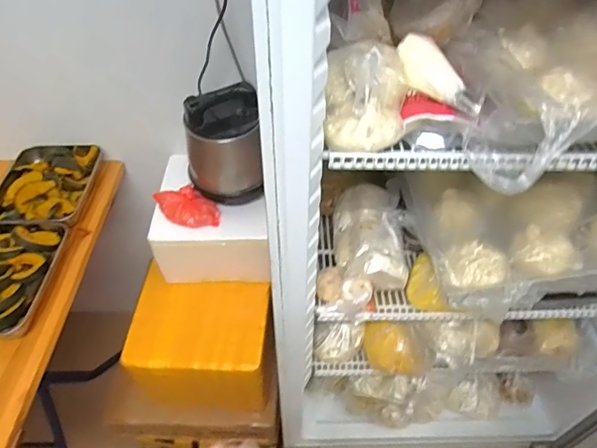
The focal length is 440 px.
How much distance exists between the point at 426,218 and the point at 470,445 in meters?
0.64

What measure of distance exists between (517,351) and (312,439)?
51.7 centimetres

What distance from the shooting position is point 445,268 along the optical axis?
65.0 centimetres

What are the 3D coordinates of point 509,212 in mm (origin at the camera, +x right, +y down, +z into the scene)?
(330, -18, 690)

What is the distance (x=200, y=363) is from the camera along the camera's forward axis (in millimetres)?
939

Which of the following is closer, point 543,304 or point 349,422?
point 543,304

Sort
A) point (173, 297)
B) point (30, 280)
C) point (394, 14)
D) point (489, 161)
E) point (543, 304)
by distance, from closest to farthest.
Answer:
point (489, 161) → point (394, 14) → point (543, 304) → point (30, 280) → point (173, 297)

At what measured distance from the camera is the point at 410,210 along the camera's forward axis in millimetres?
738

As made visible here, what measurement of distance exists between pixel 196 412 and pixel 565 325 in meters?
0.95

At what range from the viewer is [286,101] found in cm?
37.0

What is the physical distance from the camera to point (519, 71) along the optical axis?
18.48 inches

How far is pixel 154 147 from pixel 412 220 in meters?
1.10

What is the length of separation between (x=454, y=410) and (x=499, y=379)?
0.434 ft

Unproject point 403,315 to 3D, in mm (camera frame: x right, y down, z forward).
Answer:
(173, 152, 730)

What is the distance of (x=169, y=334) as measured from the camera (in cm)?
97.8

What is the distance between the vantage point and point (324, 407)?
3.395 feet

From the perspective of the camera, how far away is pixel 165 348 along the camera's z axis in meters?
0.96

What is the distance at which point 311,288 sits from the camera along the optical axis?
0.67 m

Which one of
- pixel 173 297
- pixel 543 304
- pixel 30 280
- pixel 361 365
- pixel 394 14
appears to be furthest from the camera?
pixel 173 297

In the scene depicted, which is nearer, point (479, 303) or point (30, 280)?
point (479, 303)

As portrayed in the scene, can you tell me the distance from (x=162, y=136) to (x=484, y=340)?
1.22m

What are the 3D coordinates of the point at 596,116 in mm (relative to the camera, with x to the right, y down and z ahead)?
(274, -99, 405)

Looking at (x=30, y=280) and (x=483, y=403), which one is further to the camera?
(x=483, y=403)
